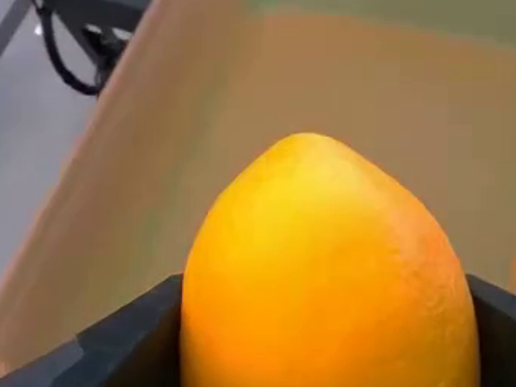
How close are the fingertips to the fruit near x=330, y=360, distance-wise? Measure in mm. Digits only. 35
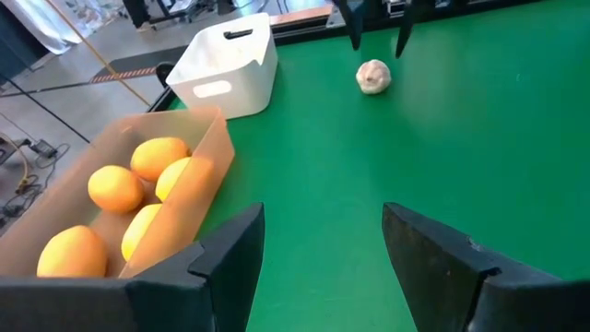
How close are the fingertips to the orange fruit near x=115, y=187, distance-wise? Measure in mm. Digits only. 330
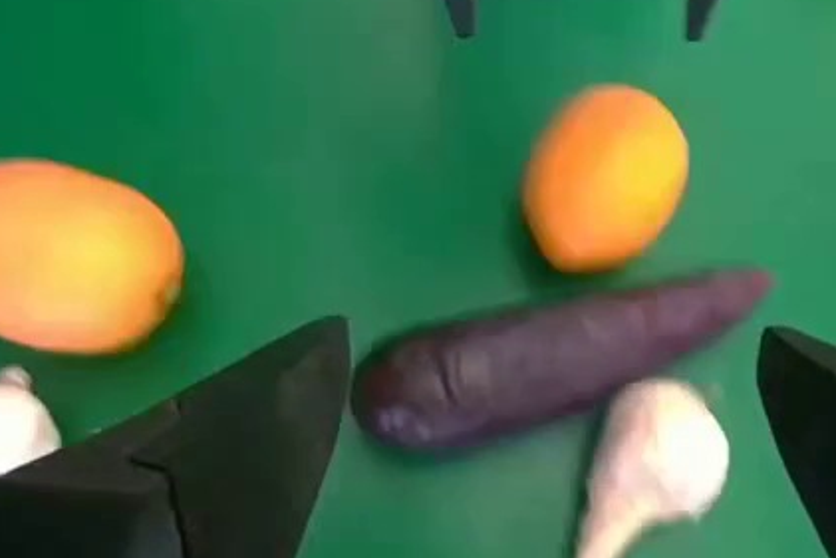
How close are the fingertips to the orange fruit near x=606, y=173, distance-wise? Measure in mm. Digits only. 122
